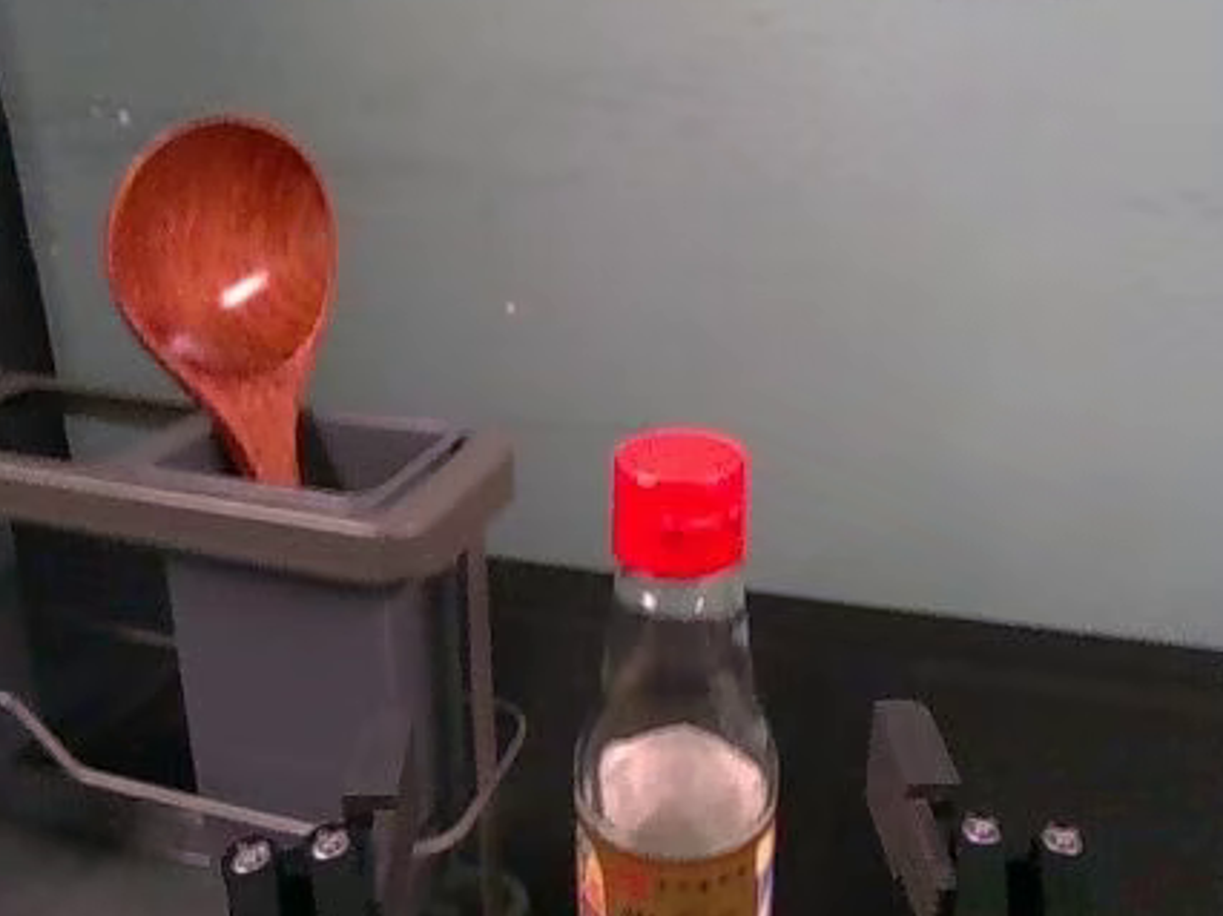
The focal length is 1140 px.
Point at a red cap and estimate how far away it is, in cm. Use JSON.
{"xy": [678, 480], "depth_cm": 22.8}
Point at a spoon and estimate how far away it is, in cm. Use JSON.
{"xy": [219, 216], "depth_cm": 28.6}
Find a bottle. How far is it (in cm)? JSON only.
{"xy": [673, 756], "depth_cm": 24.4}
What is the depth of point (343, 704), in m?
0.259
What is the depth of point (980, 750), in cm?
41.3
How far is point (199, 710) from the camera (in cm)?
27.4
